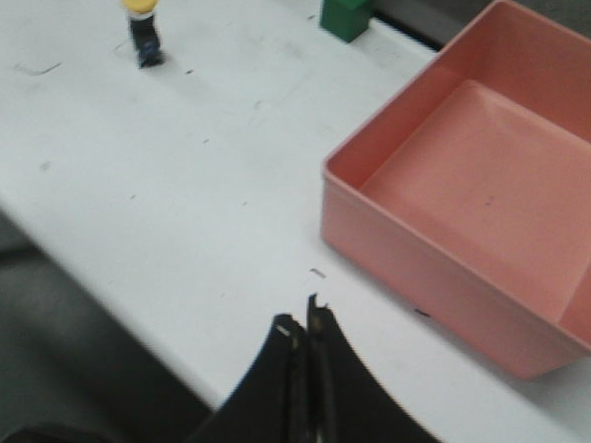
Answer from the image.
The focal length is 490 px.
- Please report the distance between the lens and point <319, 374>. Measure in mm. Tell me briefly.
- Around 86 mm.
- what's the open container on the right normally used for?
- holding or storing things
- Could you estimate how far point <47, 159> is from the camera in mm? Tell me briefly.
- 485 mm from the camera.
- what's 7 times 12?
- 84
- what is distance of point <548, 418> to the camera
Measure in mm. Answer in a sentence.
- It's roughly 388 mm from the lens.
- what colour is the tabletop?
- white, with some dark marks
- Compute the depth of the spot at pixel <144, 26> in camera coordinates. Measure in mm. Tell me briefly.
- Somewhere near 529 mm.
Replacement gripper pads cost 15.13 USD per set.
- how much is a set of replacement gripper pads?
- A set of replacement gripper pads costs 15.13 USD.
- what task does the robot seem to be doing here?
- probably tabletop pick and place
